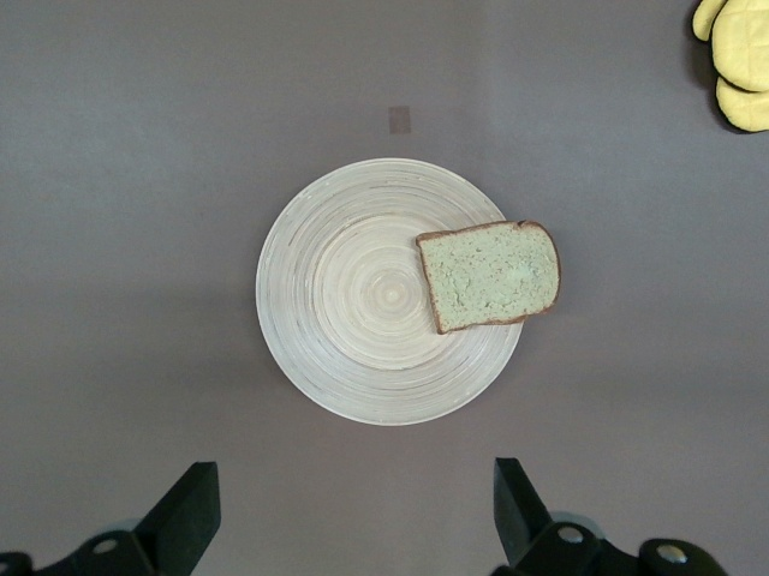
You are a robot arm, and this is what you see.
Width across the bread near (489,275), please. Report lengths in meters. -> Close to 0.140 m.
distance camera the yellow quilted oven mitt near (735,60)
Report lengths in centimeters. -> About 47.7 cm from the camera.
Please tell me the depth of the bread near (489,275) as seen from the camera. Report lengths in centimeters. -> 49.8 cm or so.
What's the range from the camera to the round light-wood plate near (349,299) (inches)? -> Looks like 21.5 in.
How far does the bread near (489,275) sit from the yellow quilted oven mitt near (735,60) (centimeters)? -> Looks like 33.5 cm.
